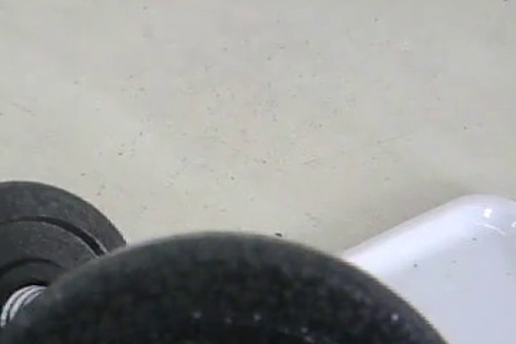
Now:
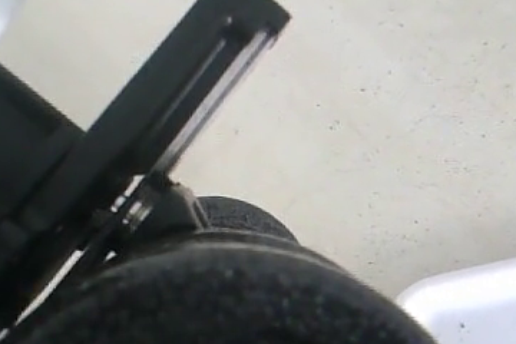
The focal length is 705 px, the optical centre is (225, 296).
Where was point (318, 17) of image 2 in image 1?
[67, 92]
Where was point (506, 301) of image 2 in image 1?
hidden
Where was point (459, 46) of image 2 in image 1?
[196, 101]
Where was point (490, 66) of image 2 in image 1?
[226, 115]
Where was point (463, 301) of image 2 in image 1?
hidden
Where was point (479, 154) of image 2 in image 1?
[232, 194]
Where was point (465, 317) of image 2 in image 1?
out of view
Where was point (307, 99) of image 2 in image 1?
[70, 170]
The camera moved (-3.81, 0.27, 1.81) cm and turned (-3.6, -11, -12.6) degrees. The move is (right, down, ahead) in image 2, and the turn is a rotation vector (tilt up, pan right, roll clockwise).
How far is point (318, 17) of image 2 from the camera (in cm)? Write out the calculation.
Same point in image 1: (67, 92)
Lens distortion: small
Corrected for the turn = (67, 92) rotated by (3.6, 11, 12.6) degrees = (255, 32)
Shift in x = 255 - 318 = -63 px
Pixels from centre = 255 - 225 = 30 px
Depth = (focal length * move right - pixels from centre * move ahead) / shift = (705 * (-3.81) - 30 * 1.81) / (-63) = (-2686.05 - 54.3) / (-63) = -2740.35 / (-63) = 43.5 cm
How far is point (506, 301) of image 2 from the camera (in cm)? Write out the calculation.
Same point in image 1: hidden, so can't triangulate
Estimated depth: about 34.5 cm
